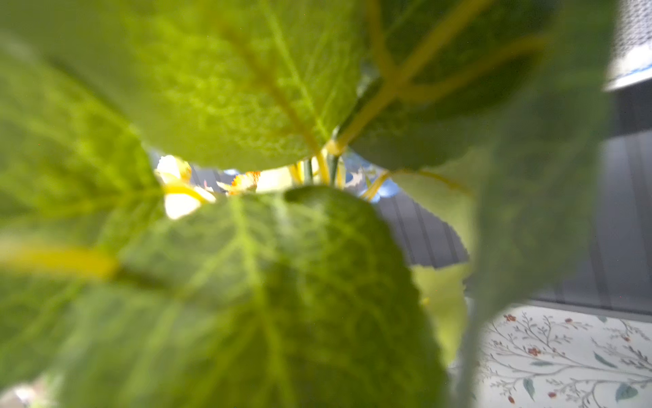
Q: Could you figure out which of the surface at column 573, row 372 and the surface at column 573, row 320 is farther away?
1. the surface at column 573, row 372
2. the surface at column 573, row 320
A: 2.
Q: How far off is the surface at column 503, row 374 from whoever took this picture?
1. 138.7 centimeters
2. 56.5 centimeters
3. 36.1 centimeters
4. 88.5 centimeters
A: 3.
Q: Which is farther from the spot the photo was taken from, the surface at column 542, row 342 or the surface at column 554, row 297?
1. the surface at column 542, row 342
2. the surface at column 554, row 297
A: 2.
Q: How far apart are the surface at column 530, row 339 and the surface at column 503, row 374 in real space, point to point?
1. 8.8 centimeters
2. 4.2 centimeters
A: 1.
